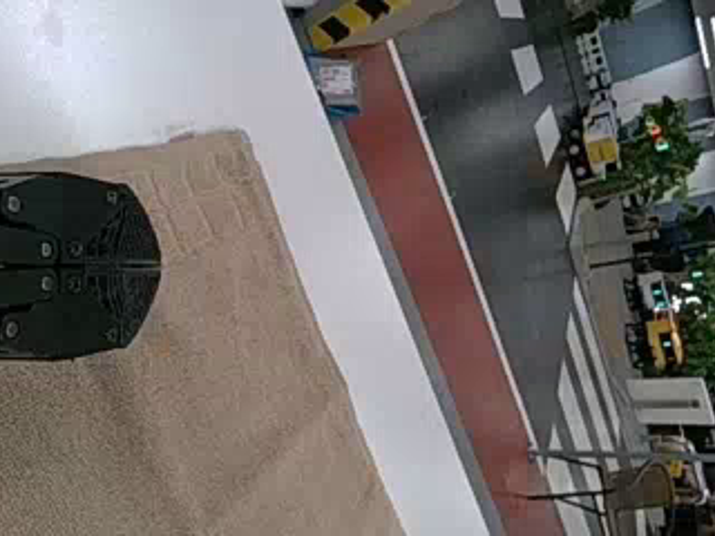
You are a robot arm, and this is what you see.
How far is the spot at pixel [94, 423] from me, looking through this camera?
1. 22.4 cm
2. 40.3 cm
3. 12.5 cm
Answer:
1
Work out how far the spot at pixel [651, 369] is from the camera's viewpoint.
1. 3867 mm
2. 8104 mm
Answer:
2
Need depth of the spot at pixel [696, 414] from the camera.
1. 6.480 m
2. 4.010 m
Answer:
1
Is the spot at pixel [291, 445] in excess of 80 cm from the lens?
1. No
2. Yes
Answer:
1
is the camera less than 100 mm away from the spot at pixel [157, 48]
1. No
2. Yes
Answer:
1
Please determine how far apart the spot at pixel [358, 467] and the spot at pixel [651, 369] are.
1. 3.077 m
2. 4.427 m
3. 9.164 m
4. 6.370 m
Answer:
3
